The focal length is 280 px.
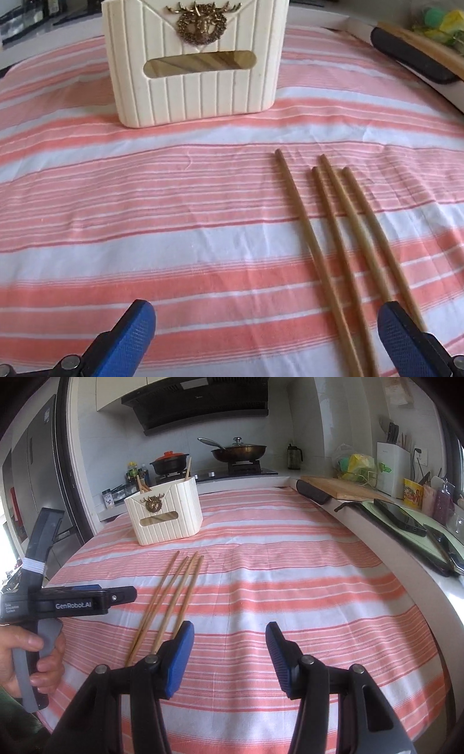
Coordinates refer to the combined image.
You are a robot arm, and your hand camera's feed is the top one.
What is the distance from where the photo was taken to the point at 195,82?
23.7 cm

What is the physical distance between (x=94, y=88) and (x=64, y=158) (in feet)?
0.477

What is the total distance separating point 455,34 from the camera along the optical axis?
1.726 ft

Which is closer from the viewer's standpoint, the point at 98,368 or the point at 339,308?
the point at 98,368

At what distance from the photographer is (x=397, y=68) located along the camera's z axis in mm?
468

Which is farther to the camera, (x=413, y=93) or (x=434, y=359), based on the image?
(x=413, y=93)

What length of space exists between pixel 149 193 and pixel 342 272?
5.44 inches

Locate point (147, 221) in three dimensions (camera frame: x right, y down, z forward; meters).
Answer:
(-0.055, 0.020, 0.175)

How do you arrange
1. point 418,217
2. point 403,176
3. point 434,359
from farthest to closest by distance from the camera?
1. point 403,176
2. point 418,217
3. point 434,359

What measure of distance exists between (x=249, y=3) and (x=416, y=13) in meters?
0.809

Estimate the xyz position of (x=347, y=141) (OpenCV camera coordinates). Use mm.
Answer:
(107, -46, 245)

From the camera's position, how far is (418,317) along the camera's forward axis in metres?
0.127

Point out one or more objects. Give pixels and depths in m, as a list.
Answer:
- tablecloth [85,219]: 0.175 m
- cream ribbed utensil holder [197,56]: 0.221 m

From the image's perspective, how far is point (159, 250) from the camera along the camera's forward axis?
6.33 inches

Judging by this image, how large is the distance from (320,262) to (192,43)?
19.3 cm

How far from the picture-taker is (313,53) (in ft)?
1.445

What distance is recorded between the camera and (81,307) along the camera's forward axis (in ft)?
0.433

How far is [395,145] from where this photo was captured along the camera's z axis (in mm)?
253
